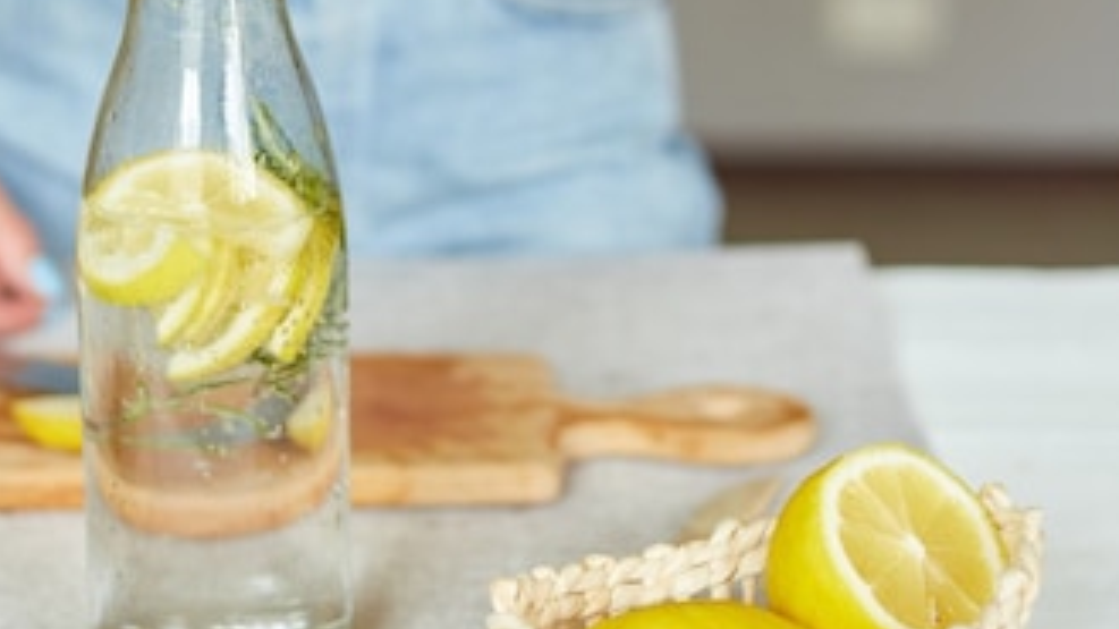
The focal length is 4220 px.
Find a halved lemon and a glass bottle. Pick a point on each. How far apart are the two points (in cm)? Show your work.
Halved lemon: pixel (882, 552), depth ≈ 126.9 cm
Glass bottle: pixel (215, 341), depth ≈ 130.3 cm
Difference in the image plane ≈ 21.1 cm
Depth difference = 130.3 − 126.9 = 3.4 cm
Distance = √(difference in the image plane² + depth difference²) = √(21.1² + 3.4²) = 21.4 cm
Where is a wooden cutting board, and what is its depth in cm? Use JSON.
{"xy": [389, 436], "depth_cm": 153.3}
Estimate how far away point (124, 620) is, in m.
1.34
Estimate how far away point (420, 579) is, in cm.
143.5
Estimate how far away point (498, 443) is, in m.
1.52
